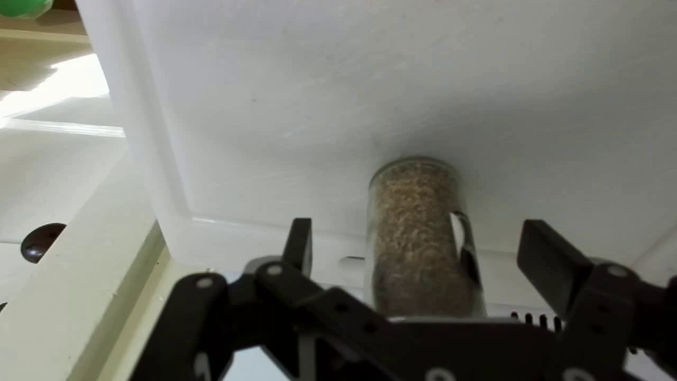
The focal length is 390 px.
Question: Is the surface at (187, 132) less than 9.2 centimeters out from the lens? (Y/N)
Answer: N

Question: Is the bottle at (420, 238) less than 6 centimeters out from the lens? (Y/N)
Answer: N

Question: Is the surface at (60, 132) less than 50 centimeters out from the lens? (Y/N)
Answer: N

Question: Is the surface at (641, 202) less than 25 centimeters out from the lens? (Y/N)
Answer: Y

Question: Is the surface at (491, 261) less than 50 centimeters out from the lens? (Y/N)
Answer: Y

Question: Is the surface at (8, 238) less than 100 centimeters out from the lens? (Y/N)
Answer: Y

